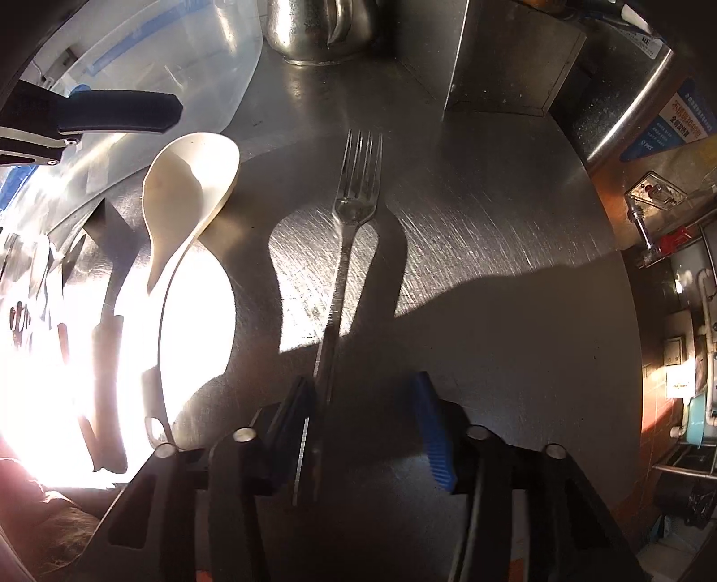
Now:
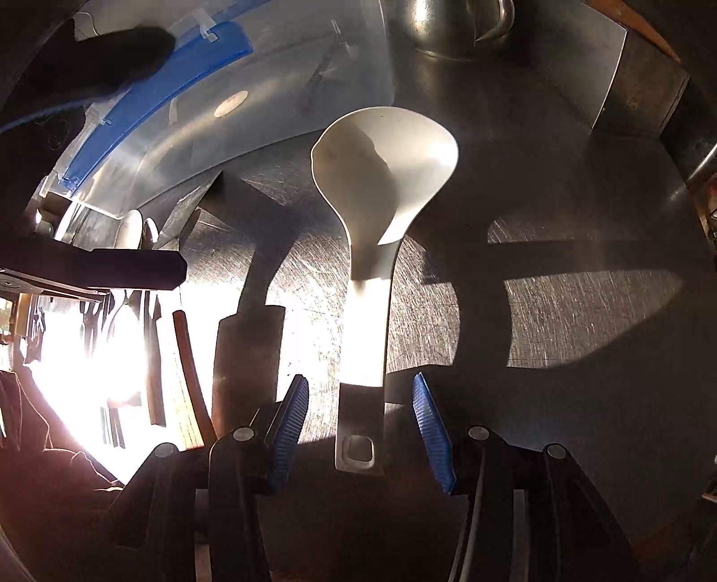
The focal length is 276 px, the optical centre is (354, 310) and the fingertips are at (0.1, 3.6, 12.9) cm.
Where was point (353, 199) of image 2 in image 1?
[168, 219]
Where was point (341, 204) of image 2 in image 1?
[158, 225]
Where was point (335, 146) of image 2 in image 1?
[162, 174]
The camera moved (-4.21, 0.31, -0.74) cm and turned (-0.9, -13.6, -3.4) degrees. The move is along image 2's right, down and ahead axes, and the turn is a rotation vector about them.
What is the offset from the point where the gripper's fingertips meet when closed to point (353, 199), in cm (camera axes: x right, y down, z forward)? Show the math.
Same point in image 1: (168, 219)
Lens distortion: too large to triangulate
Depth: about 13.2 cm
Right of the camera: about 0.0 cm
Down from the camera: about -5.6 cm
From the fingertips = (right, down, depth) - fingertips = (0.0, -5.6, 13.2) - (0.1, 3.6, 12.9) = (-0.1, -9.2, 0.3) cm
Would closing now pinch that exact spot? no
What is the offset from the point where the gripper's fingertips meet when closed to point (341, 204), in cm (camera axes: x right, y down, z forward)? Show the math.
Same point in image 1: (158, 225)
Lens distortion: too large to triangulate
Depth: about 13.3 cm
Right of the camera: about -0.6 cm
Down from the camera: about -5.4 cm
From the fingertips = (right, down, depth) - fingertips = (-0.6, -5.4, 13.3) - (0.1, 3.6, 12.9) = (-0.7, -9.0, 0.4) cm
Would closing now pinch that exact spot? no
